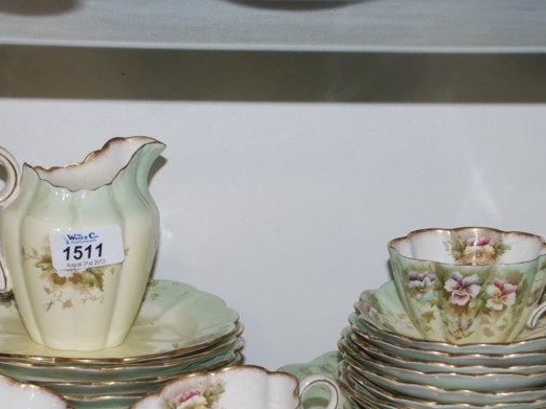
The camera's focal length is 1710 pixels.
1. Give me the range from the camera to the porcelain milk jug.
around 89.3 centimetres
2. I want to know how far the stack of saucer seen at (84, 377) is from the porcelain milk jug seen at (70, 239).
around 7.3 centimetres
